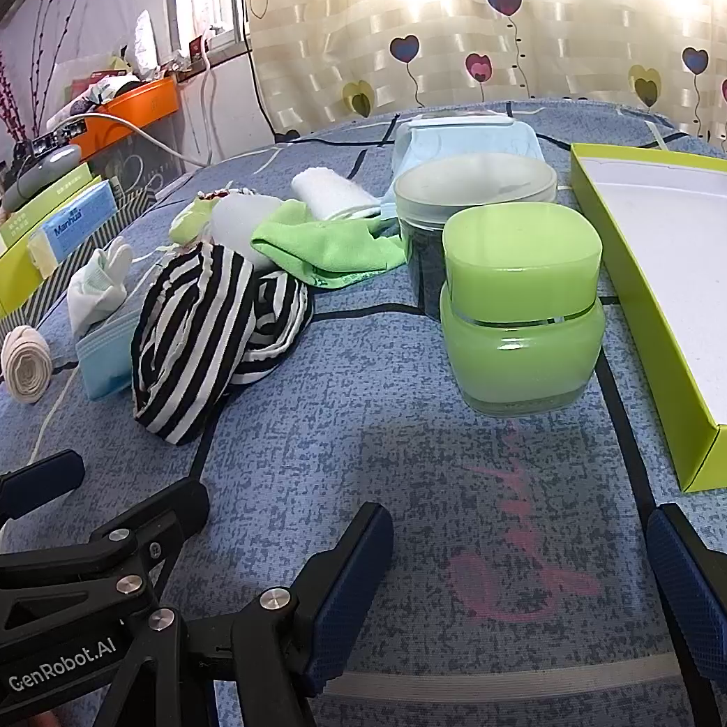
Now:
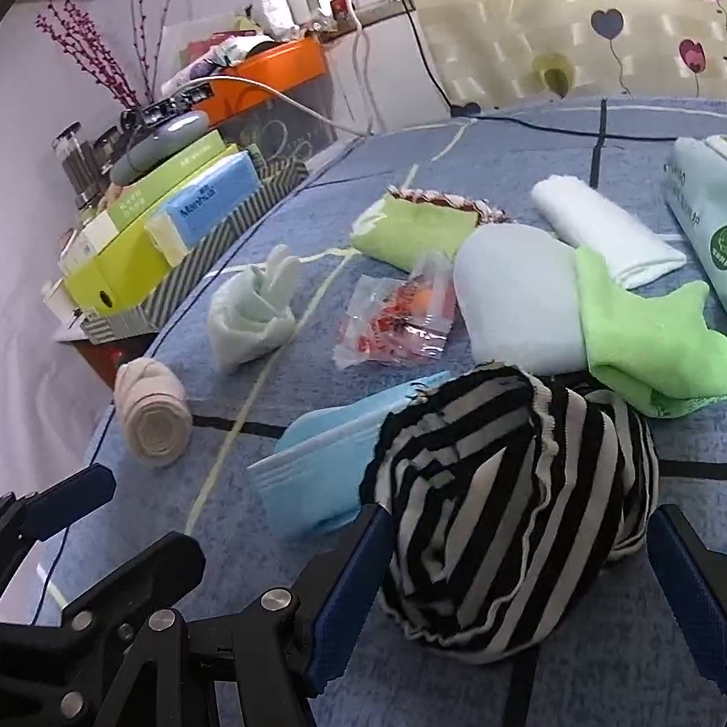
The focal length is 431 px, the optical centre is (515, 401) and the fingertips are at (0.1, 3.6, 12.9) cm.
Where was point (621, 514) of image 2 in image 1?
[252, 313]
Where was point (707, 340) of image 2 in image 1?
[363, 238]
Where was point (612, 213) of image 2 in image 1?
[339, 185]
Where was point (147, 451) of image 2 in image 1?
[21, 391]
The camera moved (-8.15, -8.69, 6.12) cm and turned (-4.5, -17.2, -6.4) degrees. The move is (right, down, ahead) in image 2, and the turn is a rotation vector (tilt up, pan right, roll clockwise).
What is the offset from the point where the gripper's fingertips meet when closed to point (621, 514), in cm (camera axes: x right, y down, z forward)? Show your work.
In image 1: (252, 313)
Lens distortion: too large to triangulate
Depth by eye ≈ 11.0 cm
Right of the camera = (x − centre x) × depth / focal length = (621 − 515) × 11.0 / 431 = 2.7 cm
Down from the camera = (y − centre y) × depth / focal length = (514 − 401) × 11.0 / 431 = 2.9 cm
Offset = (right, down, depth) − fingertips = (2.7, 2.9, 11.0) − (0.1, 3.6, 12.9) = (2.6, -0.7, -1.9) cm
Would closing now pinch that exact spot? maybe
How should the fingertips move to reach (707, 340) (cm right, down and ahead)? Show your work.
In image 1: (363, 238)
Lens distortion: too large to triangulate
Depth by eye ≈ 15.4 cm
Right of the camera ≈ 7.4 cm
Down from the camera ≈ -2.4 cm
Offset = (right, down, depth) − fingertips = (7.4, -2.4, 15.4) − (0.1, 3.6, 12.9) = (7.3, -6.0, 2.5) cm
Would closing now pinch that exact spot? no
